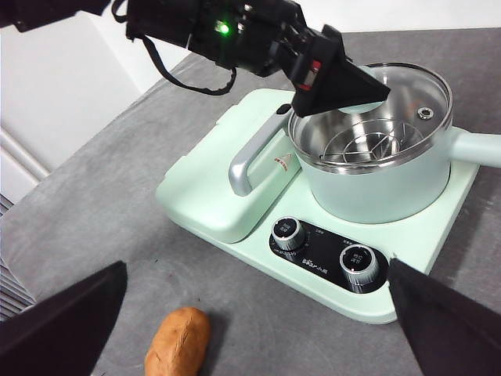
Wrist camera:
> Straight-line from the fingertips, is the lid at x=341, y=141 at most 60 centimetres away?
A. No
B. Yes
B
> From the camera's view, does the potato sit left or right of the gripper?
A. left
B. right
A
> in the photo, does the lid have to go down or up to get to the potato?
A. down
B. up
A
